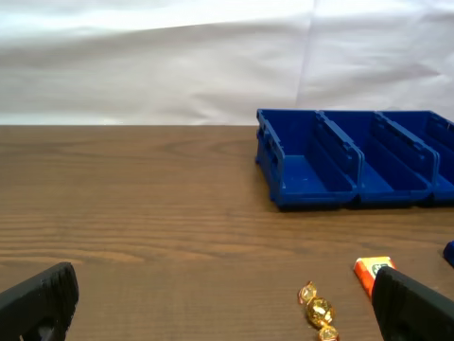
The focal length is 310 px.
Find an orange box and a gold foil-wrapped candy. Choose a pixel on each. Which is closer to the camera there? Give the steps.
Orange box: at (369, 264), depth ≈ 30.3 cm
Gold foil-wrapped candy: at (318, 307), depth ≈ 26.8 cm
Comparison: 26.8 < 30.3
Closer: gold foil-wrapped candy
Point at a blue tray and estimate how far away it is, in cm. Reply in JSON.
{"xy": [340, 156], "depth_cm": 40.5}
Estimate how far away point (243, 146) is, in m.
0.552
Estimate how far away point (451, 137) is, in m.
0.457
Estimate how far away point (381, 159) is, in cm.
47.3
